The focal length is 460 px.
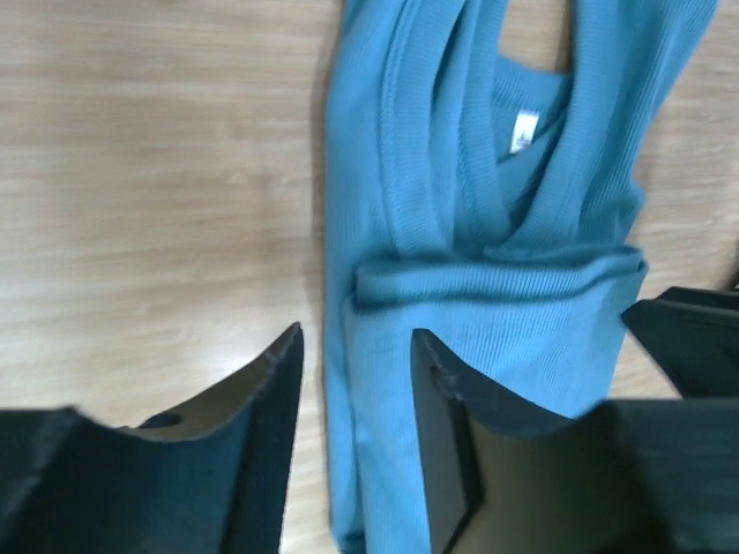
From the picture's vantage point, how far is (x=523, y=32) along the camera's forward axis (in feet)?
0.607

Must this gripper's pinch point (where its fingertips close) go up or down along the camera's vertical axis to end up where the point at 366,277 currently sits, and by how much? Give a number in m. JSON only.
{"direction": "up", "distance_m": 0.019}

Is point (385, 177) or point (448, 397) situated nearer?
point (448, 397)

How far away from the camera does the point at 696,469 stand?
31 millimetres

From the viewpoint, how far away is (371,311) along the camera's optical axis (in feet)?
0.556

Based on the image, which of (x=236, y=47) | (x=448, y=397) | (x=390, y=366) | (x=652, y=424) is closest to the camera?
(x=652, y=424)

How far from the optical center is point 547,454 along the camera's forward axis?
46mm

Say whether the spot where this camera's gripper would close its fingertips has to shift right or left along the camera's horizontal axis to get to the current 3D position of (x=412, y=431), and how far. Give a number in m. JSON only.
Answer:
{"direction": "right", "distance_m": 0.021}

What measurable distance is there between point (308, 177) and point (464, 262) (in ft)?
0.221

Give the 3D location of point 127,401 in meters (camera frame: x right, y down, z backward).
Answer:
(-0.093, 0.046, -0.172)

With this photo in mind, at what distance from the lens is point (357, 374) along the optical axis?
18.2 cm

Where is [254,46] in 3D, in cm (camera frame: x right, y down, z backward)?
(-3.9, -7.9, -15.2)

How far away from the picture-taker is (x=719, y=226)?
0.265 metres

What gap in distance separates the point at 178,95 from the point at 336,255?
0.251 feet

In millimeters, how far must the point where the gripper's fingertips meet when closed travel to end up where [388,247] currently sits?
39

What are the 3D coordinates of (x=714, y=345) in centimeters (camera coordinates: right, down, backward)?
(12.3, 2.4, -16.0)

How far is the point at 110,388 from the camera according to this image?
6.61 inches

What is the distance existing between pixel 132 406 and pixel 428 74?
0.165m

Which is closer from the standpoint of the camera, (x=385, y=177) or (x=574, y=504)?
(x=574, y=504)

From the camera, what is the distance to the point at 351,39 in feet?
0.498

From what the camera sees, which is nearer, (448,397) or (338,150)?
(448,397)

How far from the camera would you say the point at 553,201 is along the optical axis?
0.195 meters

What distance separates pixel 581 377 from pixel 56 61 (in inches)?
9.38

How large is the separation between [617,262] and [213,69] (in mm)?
176

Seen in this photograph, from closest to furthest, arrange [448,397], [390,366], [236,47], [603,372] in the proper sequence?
[448,397] → [236,47] → [390,366] → [603,372]

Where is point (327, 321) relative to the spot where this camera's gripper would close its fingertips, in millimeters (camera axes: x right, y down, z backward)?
(-15, -1, -38)

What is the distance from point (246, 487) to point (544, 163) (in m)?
0.180
